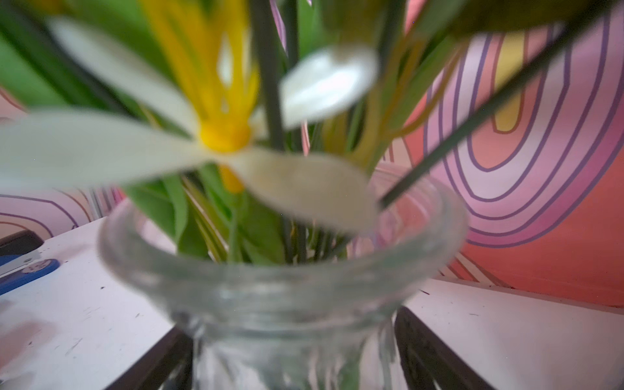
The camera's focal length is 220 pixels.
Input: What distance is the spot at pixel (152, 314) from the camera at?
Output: 257 mm
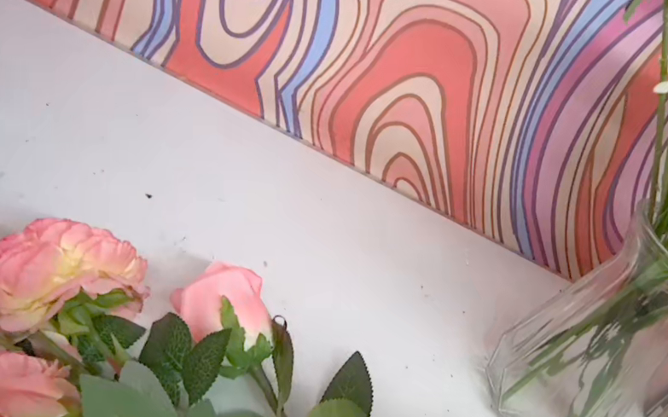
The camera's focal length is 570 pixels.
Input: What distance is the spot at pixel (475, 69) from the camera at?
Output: 546 mm
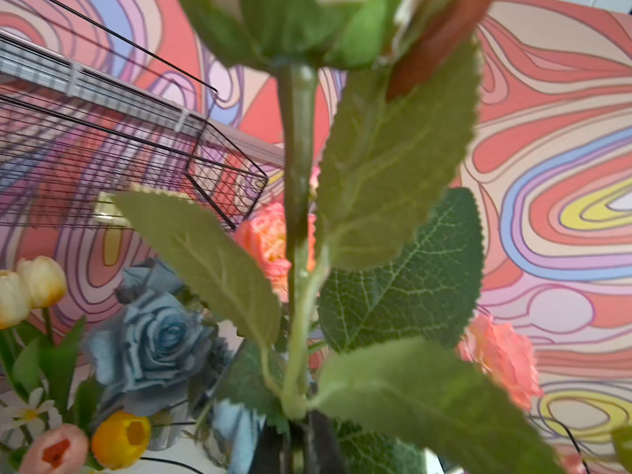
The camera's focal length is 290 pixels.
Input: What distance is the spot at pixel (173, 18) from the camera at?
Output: 369 mm
